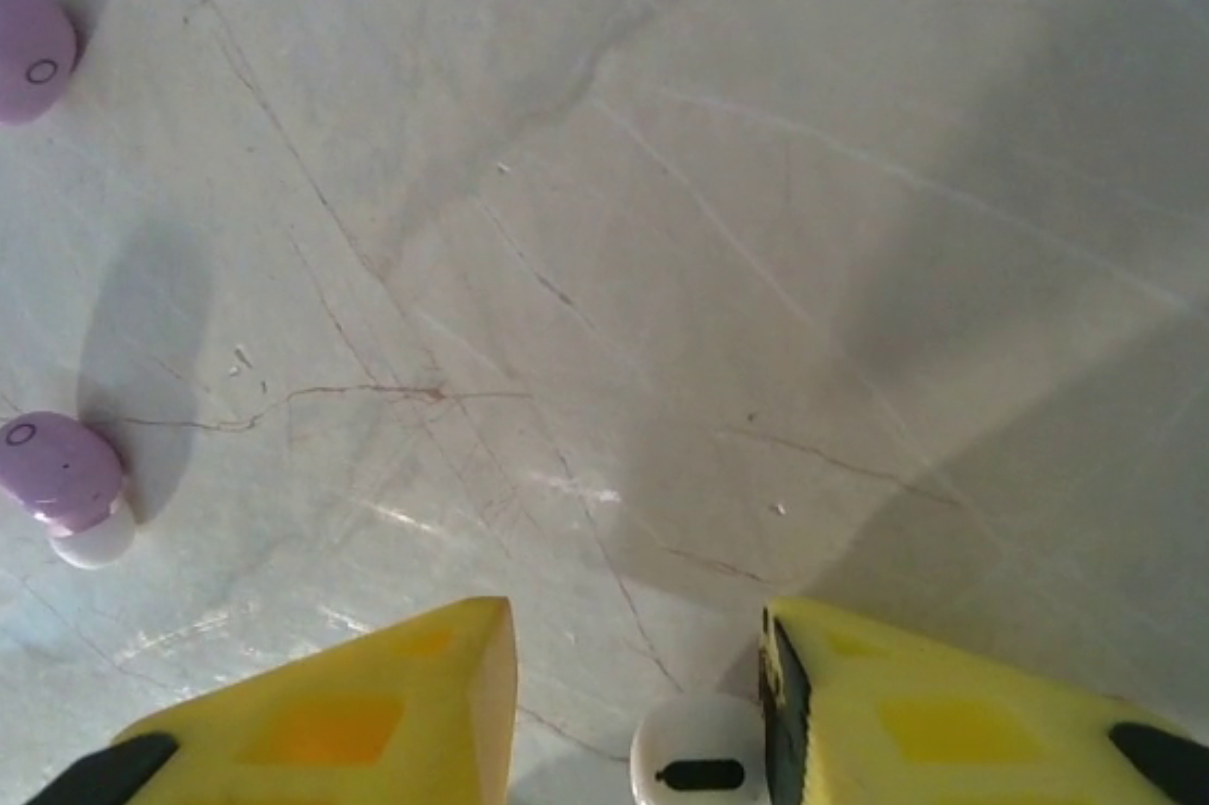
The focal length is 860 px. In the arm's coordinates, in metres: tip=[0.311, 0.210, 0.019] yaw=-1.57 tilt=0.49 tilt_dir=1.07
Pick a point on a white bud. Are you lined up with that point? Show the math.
White bud: at (705, 777)
Where the gripper would land: (668, 604)
Gap right in the image ≈ 0.007 m
Gap up in the image ≈ -0.014 m
Image right, in the arm's axes = (cos(yaw), sin(yaw)) = (cos(-1.57), sin(-1.57)) = (0.001, -1.000)
Image up, in the arm's axes = (-sin(yaw), cos(yaw)) = (1.000, 0.001)
Move = gap right × image right + gap up × image up = 0.007 × (0.001, -1.000) + (-0.014) × (1.000, 0.001) = (-0.014, -0.007) m
Target = tip + move = (0.311, 0.210) + (-0.014, -0.007) = (0.297, 0.203) m
Length of the move = √((-0.014)² + (-0.007)²) = 0.016 m
Lined up (within 0.02 m)? 0.016 < 0.02, so yes
